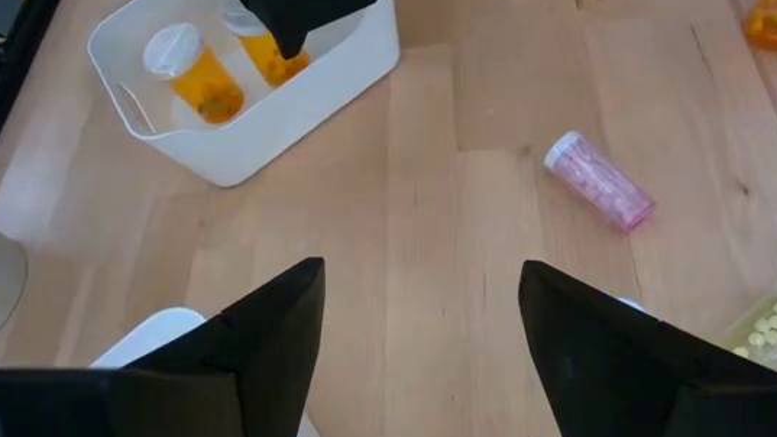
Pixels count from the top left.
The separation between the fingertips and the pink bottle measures 7.6 inches.
